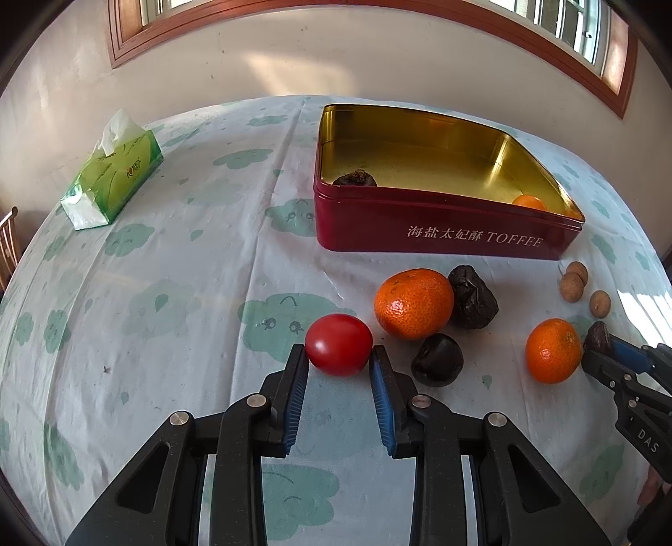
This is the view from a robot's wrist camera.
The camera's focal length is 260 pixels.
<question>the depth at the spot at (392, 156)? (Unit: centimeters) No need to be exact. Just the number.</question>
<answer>25</answer>
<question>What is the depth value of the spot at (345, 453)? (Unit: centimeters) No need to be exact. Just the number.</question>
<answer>10</answer>
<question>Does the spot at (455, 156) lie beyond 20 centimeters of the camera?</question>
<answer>yes</answer>
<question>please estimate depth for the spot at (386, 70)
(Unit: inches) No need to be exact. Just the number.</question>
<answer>17</answer>
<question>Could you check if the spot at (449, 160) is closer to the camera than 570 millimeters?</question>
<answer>yes</answer>
